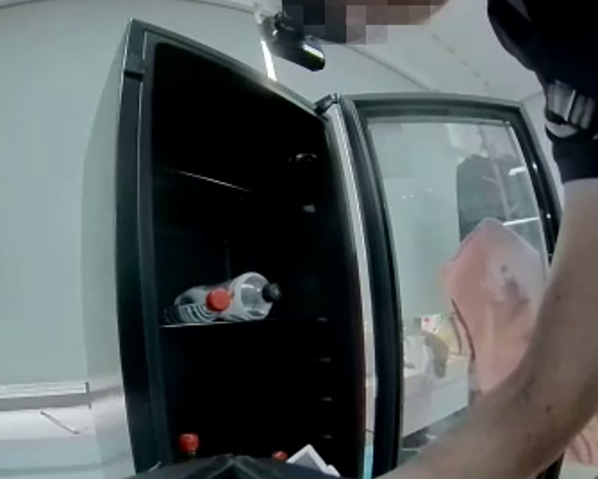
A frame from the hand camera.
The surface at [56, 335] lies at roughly 673mm from the camera.
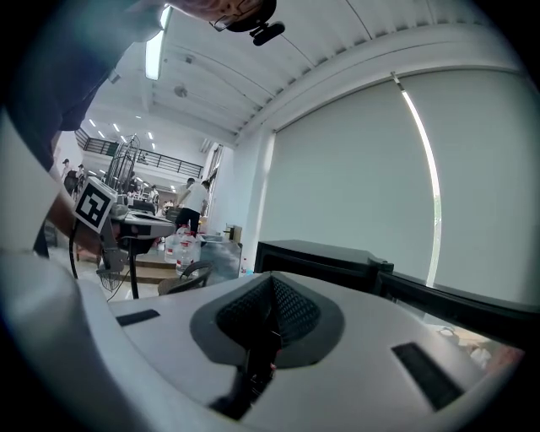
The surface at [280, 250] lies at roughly 409mm from the camera.
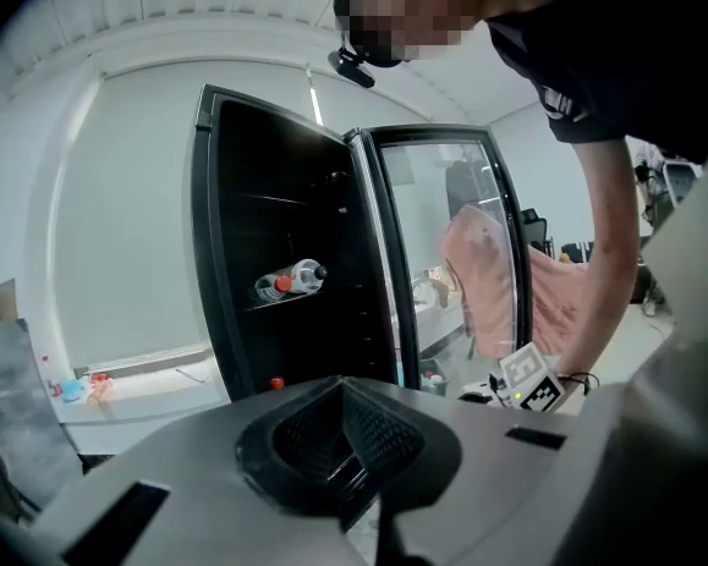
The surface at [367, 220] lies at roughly 449mm from the camera.
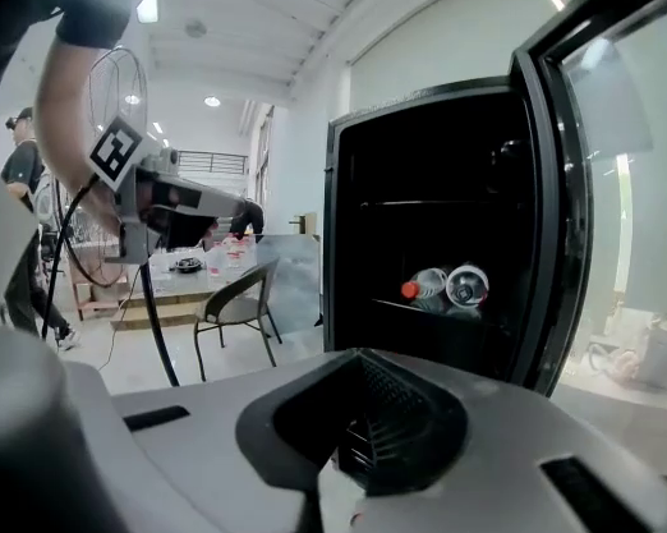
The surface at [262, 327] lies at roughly 1059mm from the camera.
